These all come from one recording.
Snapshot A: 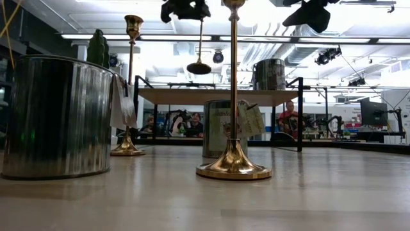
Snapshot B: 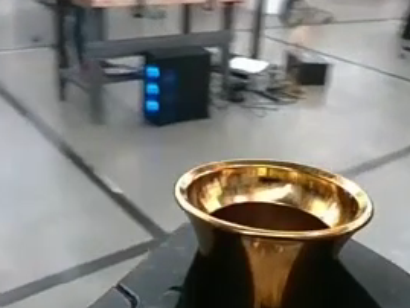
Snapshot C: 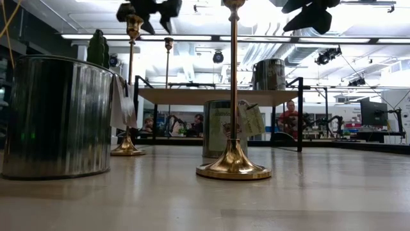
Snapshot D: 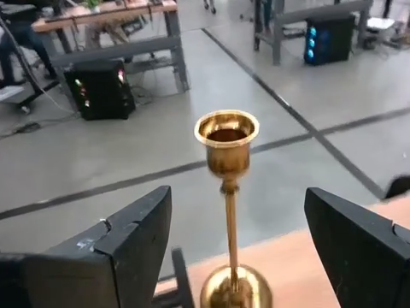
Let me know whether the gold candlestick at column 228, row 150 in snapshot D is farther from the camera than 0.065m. Yes
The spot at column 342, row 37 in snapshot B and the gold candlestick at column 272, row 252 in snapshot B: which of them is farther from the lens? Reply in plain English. It's the spot at column 342, row 37 in snapshot B.
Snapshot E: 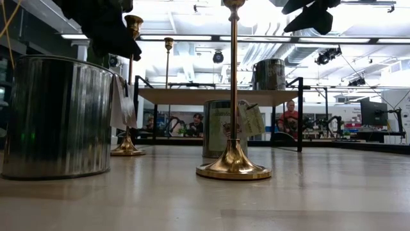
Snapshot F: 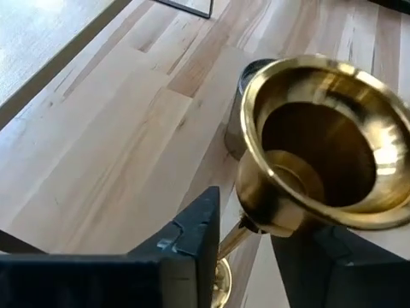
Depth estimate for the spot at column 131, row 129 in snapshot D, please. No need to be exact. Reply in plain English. That's 2.7m.
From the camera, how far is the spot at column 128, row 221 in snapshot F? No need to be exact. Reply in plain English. Looks like 0.3m.
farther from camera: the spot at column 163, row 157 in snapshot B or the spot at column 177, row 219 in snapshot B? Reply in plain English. Farther: the spot at column 163, row 157 in snapshot B
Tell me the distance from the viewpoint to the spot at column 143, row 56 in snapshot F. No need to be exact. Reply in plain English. Looks like 0.4m.
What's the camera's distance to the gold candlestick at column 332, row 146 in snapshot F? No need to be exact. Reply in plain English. Depth: 0.1m.
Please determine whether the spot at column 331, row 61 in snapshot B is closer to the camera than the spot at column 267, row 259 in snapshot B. No
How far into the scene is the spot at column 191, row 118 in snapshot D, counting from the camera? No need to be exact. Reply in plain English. 2.7m.
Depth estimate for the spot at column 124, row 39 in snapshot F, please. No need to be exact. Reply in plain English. 0.4m.
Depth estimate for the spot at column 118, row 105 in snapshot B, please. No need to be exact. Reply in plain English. Roughly 4.0m from the viewpoint.
